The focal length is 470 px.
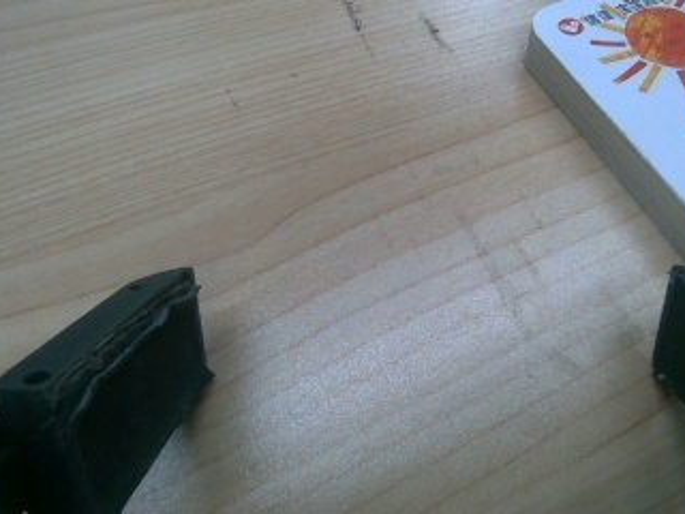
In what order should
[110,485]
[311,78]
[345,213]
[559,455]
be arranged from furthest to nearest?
[311,78] → [345,213] → [559,455] → [110,485]

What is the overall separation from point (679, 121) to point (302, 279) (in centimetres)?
9.6

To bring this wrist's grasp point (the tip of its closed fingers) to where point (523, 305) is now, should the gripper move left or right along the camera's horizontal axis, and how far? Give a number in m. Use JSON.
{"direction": "right", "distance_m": 0.021}

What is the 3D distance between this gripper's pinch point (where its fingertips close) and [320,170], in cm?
3.9

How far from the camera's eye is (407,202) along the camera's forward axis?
113 millimetres

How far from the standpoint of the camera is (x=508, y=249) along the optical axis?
105 mm

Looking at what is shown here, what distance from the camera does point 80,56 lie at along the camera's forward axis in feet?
0.48

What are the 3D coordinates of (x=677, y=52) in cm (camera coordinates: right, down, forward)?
(8.7, -5.3, 11.3)

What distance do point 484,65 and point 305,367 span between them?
0.324 feet

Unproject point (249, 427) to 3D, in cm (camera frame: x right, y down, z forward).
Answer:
(-1.8, 3.4, 9.4)

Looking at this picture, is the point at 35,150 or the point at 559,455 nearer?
the point at 559,455

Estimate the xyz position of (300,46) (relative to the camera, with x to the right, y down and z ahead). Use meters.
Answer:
(-0.012, -0.063, 0.140)

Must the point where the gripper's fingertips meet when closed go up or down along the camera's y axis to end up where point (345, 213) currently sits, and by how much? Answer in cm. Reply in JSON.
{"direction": "up", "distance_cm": 1.8}

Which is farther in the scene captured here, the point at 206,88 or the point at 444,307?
the point at 206,88

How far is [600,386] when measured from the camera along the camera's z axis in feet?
0.30

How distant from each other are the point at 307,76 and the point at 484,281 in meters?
0.08

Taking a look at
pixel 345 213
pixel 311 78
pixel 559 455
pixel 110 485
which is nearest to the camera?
pixel 110 485

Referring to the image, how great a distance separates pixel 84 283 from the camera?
0.364 ft

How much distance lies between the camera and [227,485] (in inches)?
3.52

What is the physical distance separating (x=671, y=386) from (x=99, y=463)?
3.86 inches

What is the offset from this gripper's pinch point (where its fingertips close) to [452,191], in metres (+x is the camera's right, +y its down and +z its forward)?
(0.009, -0.024, 0.001)

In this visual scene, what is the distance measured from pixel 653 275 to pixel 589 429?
3.9 cm

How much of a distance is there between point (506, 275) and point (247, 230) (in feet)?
0.20

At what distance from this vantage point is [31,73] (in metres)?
0.14

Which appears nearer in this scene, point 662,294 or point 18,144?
point 662,294

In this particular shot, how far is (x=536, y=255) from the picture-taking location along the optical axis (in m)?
0.10

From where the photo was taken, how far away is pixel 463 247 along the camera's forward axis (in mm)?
107
